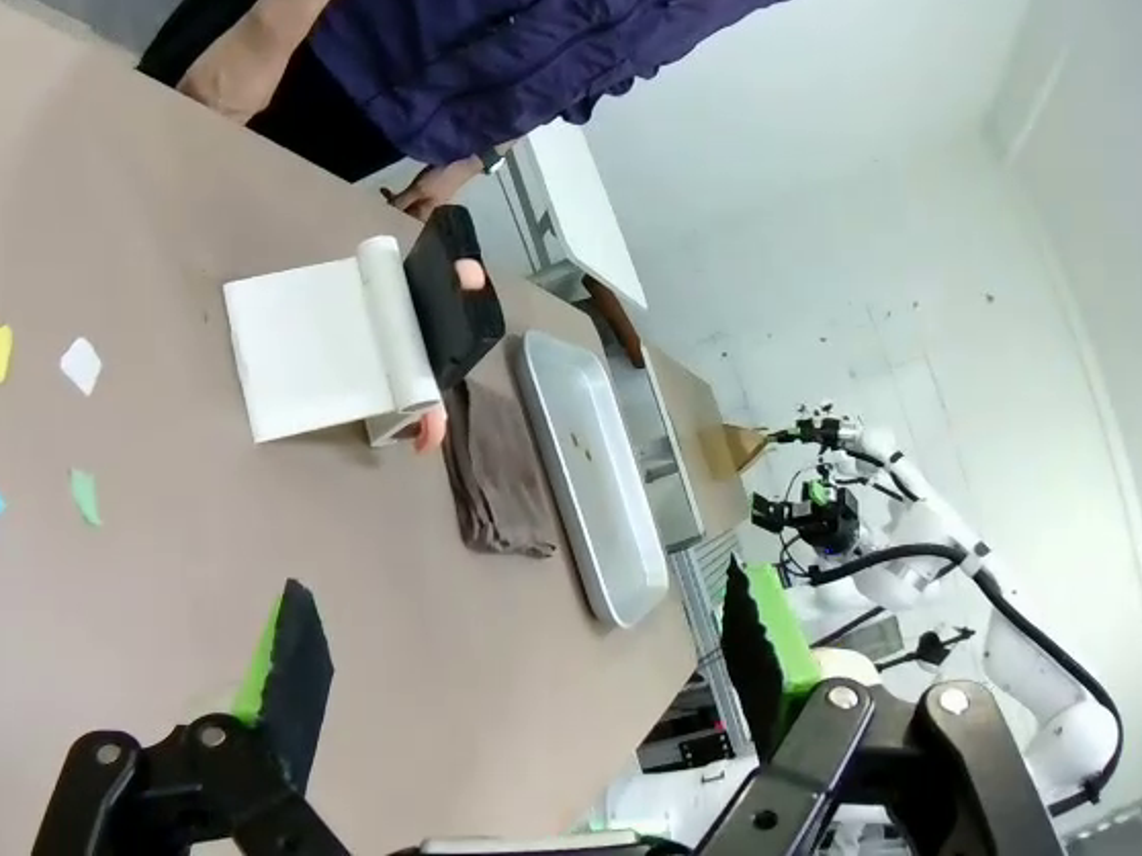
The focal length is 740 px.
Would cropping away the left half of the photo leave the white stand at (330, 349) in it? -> No
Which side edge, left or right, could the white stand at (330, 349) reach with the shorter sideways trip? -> Left
